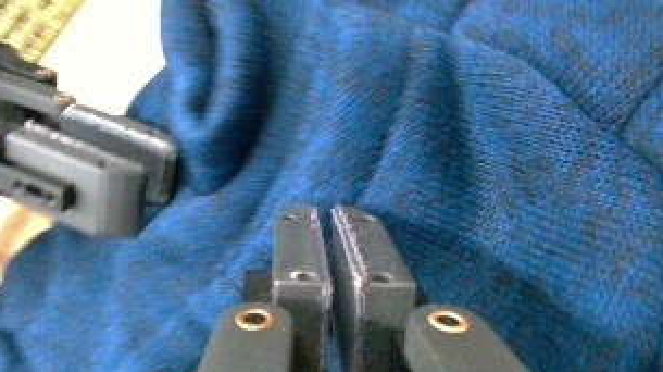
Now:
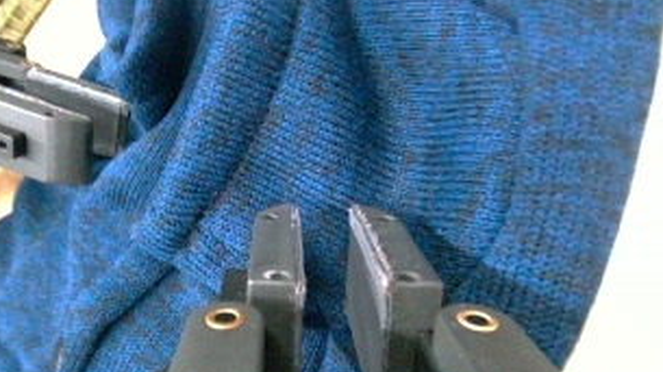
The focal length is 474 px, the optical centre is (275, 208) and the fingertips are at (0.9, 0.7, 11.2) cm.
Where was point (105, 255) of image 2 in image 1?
[153, 316]
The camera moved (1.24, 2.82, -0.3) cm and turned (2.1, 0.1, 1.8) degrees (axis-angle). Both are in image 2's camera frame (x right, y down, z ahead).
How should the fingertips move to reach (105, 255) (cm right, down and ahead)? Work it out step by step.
In image 1: (153, 316)
Lens distortion: small
Corrected for the turn = (153, 316) rotated by (-2.1, -0.1, -1.8) degrees = (155, 338)
Disparity in y = 338 - 255 = 83 px
Pixels from centre = 338 - 208 = 130 px
Depth = (focal length · move down - pixels from centre · move ahead) / disparity = (474 · 2.82 - 130 · (-0.3)) / 83 = (1336.68 - (-39)) / 83 = 1375.68 / 83 = 16.6 cm
Right of the camera = (x - centre x) · depth / focal length = (105 - 275) · 16.6 / 474 = -6.0 cm
Down from the camera = (y - centre y) · depth / focal length = (255 - 208) · 16.6 / 474 = 1.6 cm
From the fingertips = (right, down, depth) - fingertips = (-6.0, 1.6, 16.6) - (0.9, 0.7, 11.2) = (-6.9, 0.9, 5.4) cm
If I closed now, would that point be between the fingertips? no
